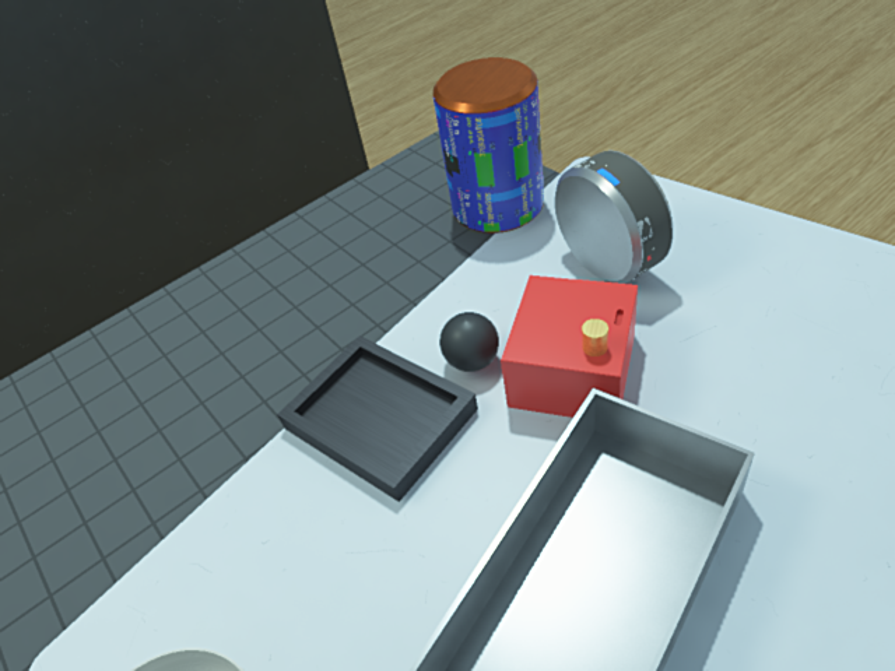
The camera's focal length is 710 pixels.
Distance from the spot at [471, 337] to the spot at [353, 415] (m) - 0.09 m
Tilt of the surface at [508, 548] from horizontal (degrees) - 90°
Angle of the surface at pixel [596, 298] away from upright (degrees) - 90°
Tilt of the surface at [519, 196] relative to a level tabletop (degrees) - 90°
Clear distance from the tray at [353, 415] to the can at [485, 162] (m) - 0.14 m
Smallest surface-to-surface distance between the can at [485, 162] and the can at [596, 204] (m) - 0.03 m
